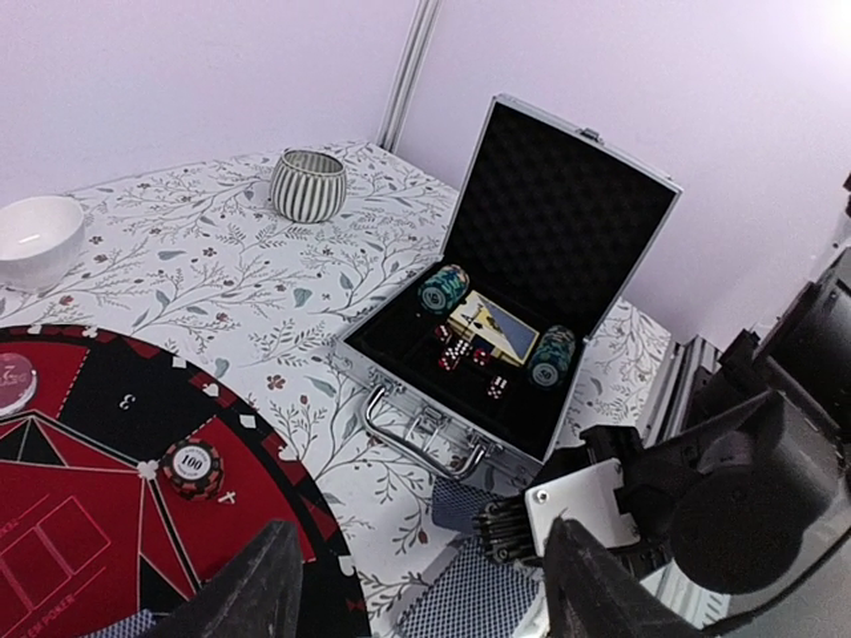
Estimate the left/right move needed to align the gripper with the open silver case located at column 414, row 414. left 0.3 in
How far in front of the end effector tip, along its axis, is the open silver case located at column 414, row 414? about 9.5 in
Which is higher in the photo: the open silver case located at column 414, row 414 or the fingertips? the open silver case located at column 414, row 414
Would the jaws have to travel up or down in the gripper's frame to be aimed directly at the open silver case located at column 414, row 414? down
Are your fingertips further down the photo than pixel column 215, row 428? yes
